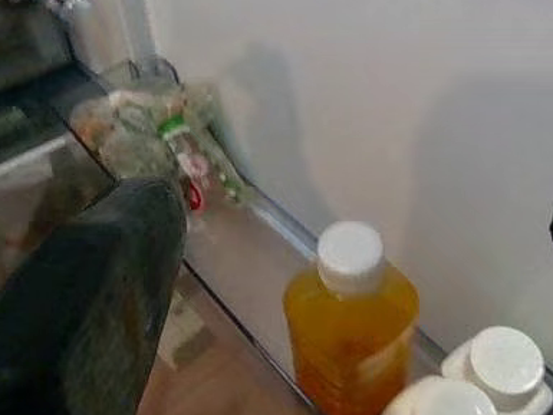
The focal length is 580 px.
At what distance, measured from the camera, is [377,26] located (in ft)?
1.002

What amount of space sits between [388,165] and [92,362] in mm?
310

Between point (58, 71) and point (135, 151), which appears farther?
point (58, 71)

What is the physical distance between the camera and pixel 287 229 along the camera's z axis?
524mm

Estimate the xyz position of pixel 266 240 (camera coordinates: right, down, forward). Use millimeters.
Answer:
(-8, 28, 520)

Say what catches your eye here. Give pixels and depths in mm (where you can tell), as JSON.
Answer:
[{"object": "clear door shelf", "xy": [246, 262]}, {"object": "orange juice bottle", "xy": [351, 325], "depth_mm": 281}]

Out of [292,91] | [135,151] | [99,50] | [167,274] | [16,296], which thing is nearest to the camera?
[16,296]

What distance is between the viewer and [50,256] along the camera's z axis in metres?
0.071

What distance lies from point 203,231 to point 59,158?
0.264m

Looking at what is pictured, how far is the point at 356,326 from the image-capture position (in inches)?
11.04

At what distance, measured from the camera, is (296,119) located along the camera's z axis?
0.427 m

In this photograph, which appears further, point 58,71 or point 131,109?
point 58,71

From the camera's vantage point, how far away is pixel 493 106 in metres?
0.266

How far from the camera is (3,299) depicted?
6.6cm

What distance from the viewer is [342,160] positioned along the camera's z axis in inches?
15.79

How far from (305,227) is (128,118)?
18.5 centimetres

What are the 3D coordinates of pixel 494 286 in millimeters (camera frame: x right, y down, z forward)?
(127, 46, 334)

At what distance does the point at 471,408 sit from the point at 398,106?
0.537ft
